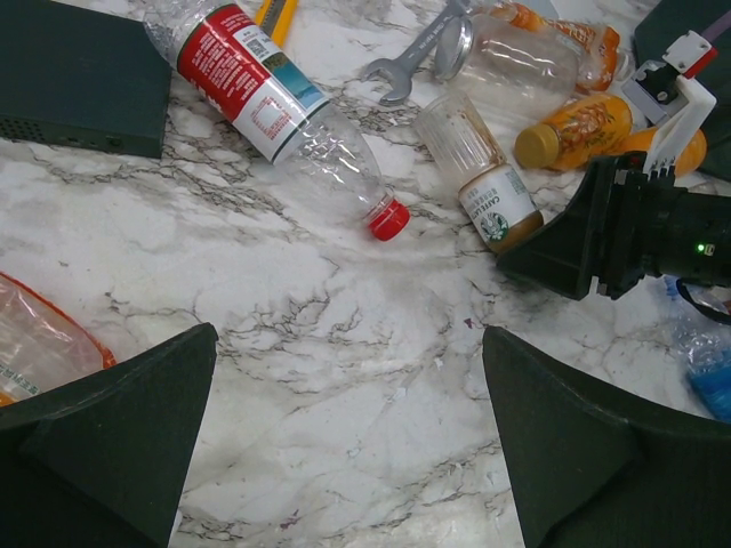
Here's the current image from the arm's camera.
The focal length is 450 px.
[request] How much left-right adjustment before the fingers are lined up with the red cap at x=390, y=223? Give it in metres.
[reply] Probably 0.02m to the right.
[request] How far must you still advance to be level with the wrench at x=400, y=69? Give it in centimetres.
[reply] It's 35cm.
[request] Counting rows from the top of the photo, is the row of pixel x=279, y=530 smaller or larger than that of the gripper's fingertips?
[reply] The row number is larger for pixel x=279, y=530.
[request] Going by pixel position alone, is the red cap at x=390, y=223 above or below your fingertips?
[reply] The red cap at x=390, y=223 appears above the fingertips in the image.
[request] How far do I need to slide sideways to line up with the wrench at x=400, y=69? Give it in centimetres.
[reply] Just about 4cm to the right.
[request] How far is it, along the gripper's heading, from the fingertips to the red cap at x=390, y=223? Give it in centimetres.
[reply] 17cm.
